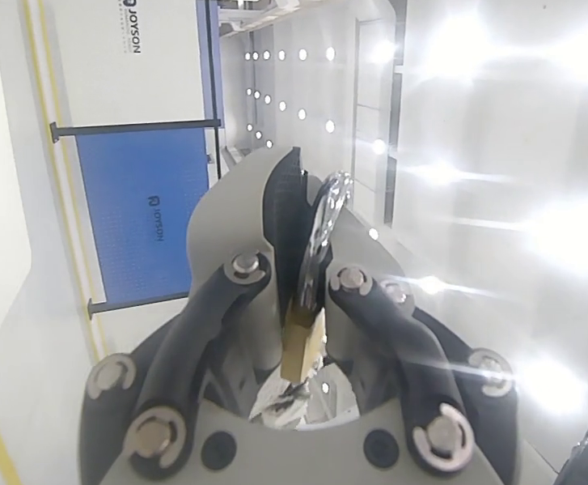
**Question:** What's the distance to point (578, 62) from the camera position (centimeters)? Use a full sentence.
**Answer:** Along the camera's viewing axis, point (578, 62) is 328.0 cm out.

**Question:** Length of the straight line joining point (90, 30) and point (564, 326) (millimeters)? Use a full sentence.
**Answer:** The segment joining point (90, 30) and point (564, 326) has a length of 5136 mm.

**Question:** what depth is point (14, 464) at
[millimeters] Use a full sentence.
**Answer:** Point (14, 464) sits 1928 mm from the camera.

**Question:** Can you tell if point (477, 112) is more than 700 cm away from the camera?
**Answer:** No.

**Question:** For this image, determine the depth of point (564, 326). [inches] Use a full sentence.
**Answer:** The distance between the lens and point (564, 326) is 159.0 in.

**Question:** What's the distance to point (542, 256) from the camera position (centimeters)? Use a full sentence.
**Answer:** Point (542, 256) appears at a camera distance of 410.5 cm.

